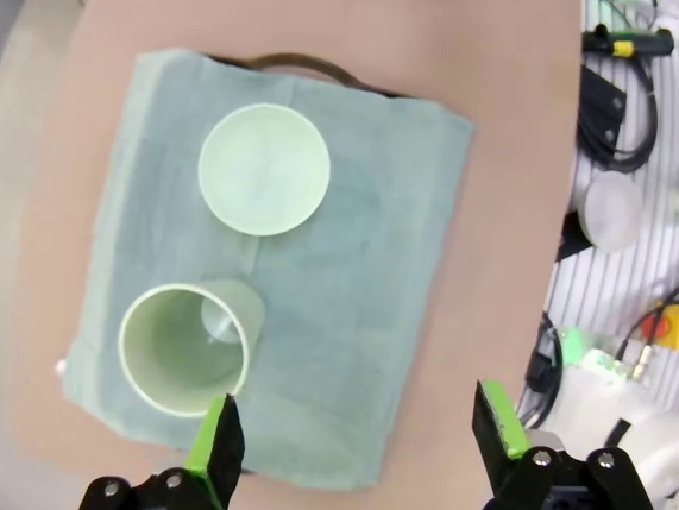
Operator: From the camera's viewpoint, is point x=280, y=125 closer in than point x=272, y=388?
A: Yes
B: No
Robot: A
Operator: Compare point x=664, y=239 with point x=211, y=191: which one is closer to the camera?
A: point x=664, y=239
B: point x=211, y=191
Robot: B
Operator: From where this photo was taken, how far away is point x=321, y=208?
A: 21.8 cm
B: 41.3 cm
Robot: B
